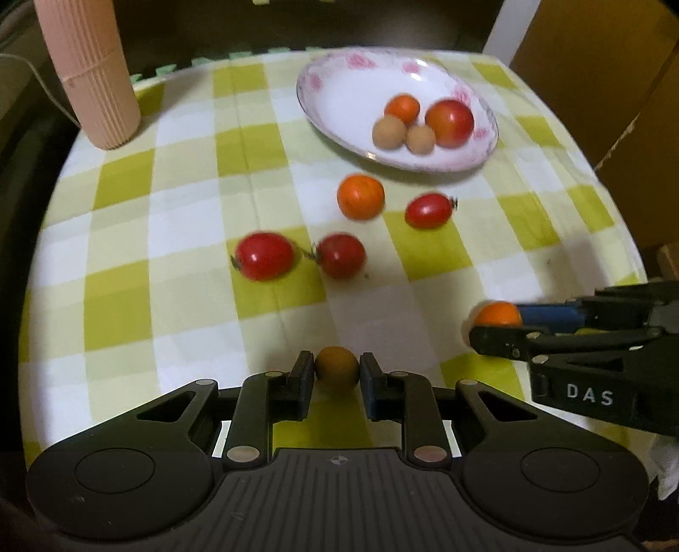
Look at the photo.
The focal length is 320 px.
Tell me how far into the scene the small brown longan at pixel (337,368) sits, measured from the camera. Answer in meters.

0.142 m

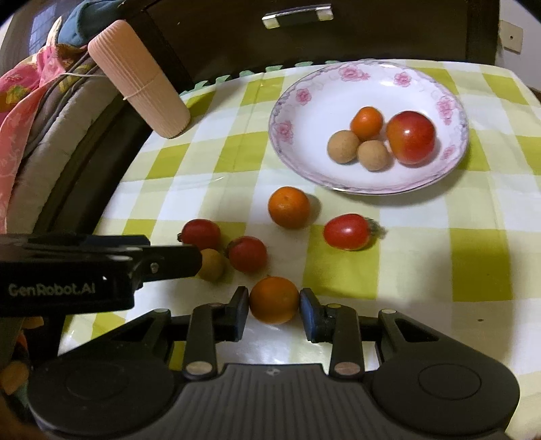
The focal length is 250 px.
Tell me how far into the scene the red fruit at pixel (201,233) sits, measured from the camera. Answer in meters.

0.201 m

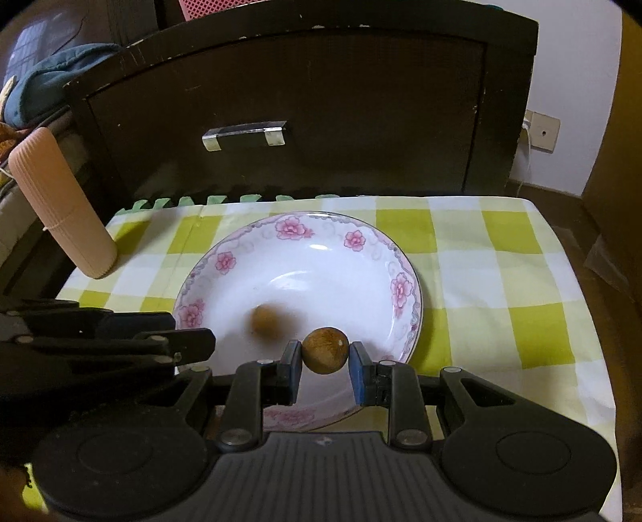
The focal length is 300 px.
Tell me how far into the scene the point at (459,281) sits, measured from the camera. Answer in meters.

0.233 m

